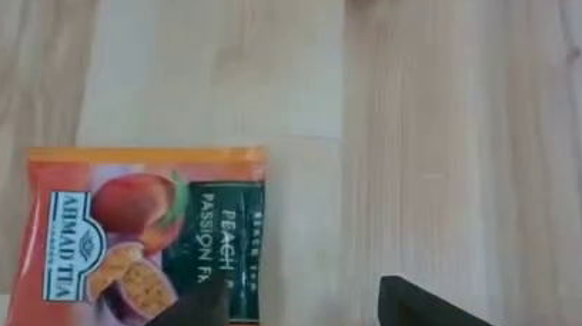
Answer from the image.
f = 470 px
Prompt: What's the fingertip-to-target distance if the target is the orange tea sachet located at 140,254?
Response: 0.054m

